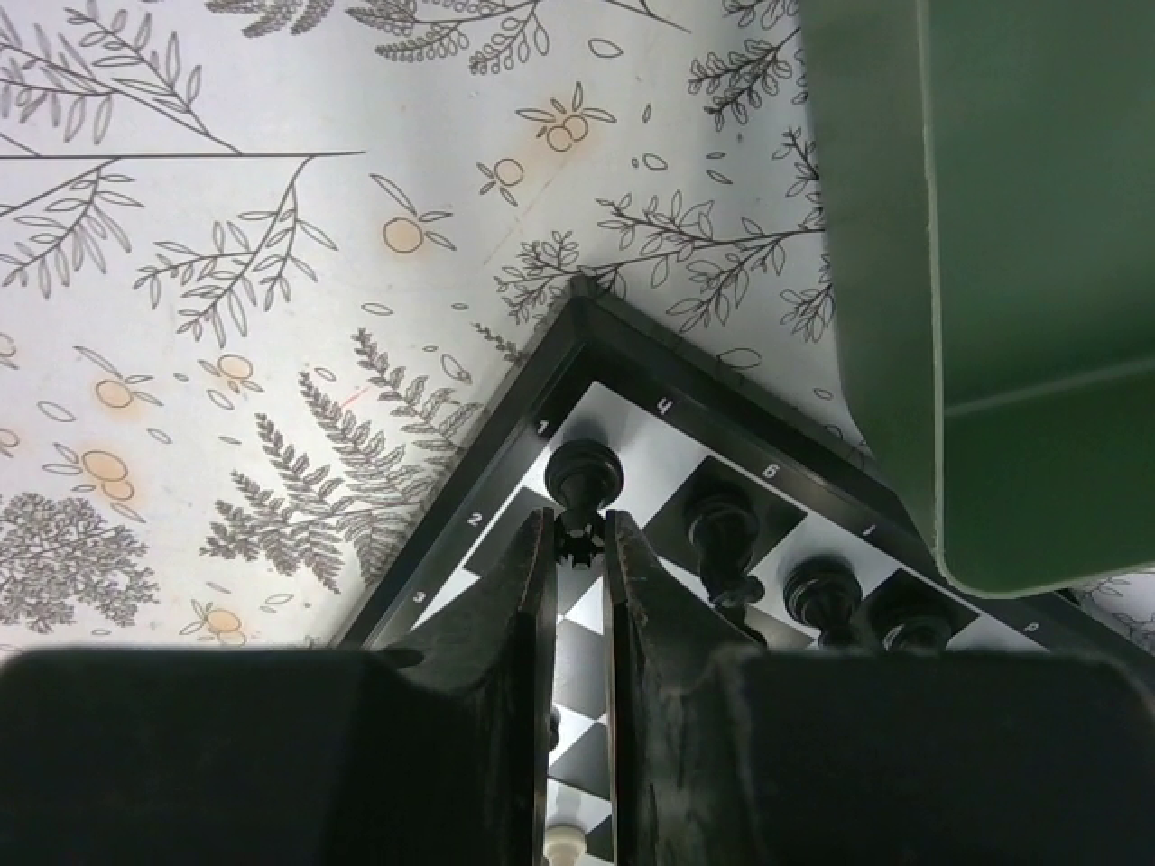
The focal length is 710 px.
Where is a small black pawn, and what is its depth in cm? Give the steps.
Position in the image: (583, 469)
Opposite edges: (584, 441), (584, 567)
Apparent size = 567 - 441 = 126 px
Physical size ≈ 2.8 cm
Depth = focal length * physical size / apparent size = 710 * 2.8 / 126 = 15.8 cm
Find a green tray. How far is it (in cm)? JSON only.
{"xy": [984, 127], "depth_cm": 14.3}
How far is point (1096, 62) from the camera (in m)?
0.137
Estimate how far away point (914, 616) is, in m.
0.184
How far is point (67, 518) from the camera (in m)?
0.198
